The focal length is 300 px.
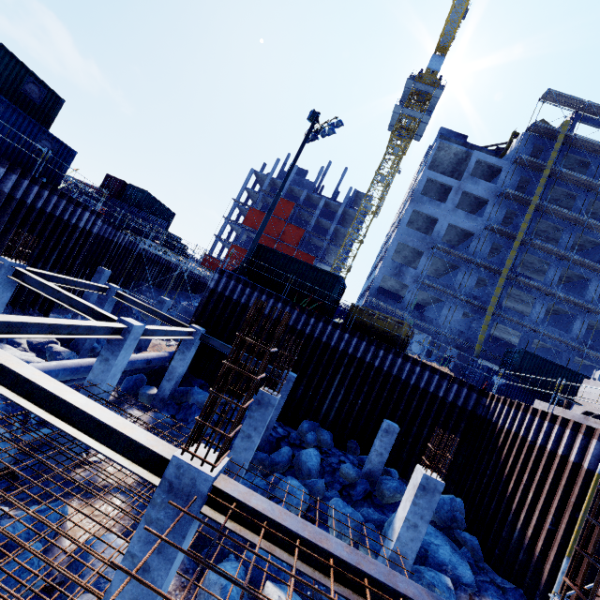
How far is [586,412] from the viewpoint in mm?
12359

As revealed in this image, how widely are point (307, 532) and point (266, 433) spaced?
33.5 ft

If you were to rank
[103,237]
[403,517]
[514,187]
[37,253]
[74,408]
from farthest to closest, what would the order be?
[514,187], [103,237], [37,253], [403,517], [74,408]

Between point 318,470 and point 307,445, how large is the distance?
1.57m

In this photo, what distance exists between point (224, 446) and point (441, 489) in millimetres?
6975

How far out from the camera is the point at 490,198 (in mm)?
32094

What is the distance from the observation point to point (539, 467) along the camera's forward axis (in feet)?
34.8

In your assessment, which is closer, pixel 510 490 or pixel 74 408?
pixel 74 408

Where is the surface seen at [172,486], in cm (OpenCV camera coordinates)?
(-160, 233, 376)

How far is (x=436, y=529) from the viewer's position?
34.3ft

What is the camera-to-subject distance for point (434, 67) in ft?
153

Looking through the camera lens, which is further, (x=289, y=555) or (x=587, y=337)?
(x=587, y=337)

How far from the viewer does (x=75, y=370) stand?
10648 mm

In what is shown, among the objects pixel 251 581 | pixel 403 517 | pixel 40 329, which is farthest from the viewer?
pixel 403 517

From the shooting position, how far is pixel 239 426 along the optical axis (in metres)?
4.25

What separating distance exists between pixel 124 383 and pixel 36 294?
24.1ft

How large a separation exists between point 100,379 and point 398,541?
9663 millimetres

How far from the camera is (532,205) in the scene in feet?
95.9

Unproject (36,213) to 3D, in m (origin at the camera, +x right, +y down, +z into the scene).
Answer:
(-12.82, -4.21, 14.58)

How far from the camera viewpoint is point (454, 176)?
37.9 meters

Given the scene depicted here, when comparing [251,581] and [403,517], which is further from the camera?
[403,517]

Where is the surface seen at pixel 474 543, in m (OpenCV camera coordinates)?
(6.06, 8.44, 10.41)

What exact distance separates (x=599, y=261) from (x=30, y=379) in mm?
43269
